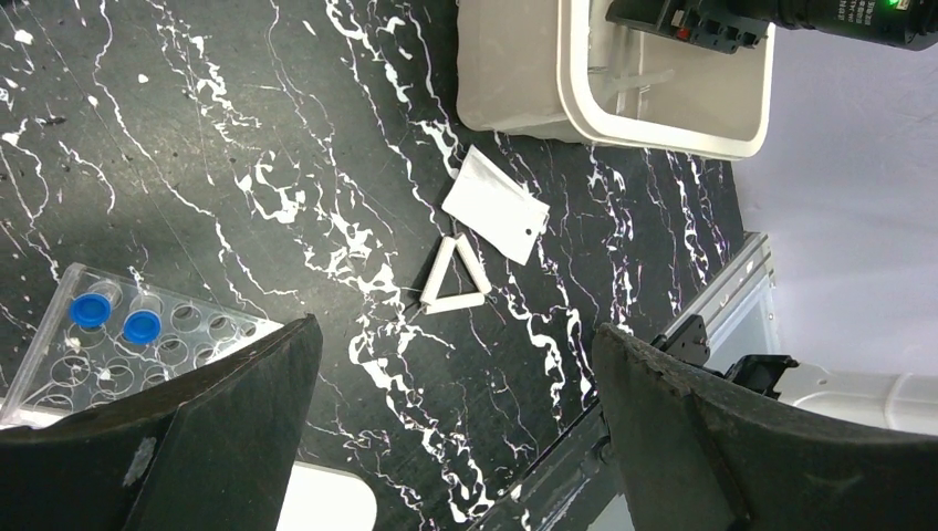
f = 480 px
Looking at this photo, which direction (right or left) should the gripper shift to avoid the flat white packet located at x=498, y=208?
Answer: Left
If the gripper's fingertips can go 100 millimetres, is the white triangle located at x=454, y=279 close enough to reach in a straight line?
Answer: No
